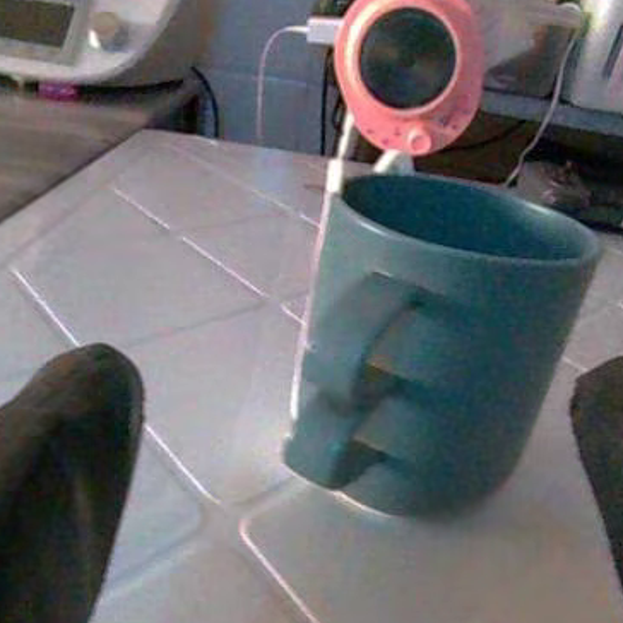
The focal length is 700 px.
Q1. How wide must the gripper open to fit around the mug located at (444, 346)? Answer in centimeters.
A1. 7.5 centimeters

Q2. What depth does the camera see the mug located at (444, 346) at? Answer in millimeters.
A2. 186 millimeters

